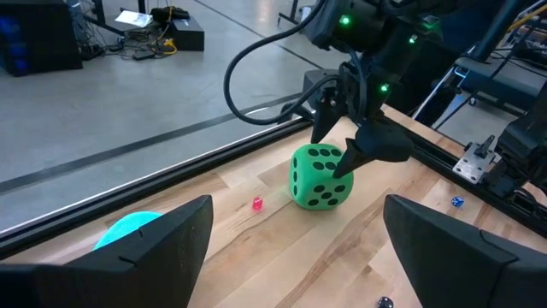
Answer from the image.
(1) Say whether the green die is less than 40 centimeters from the pincer tips. Yes or no?
Solution: yes
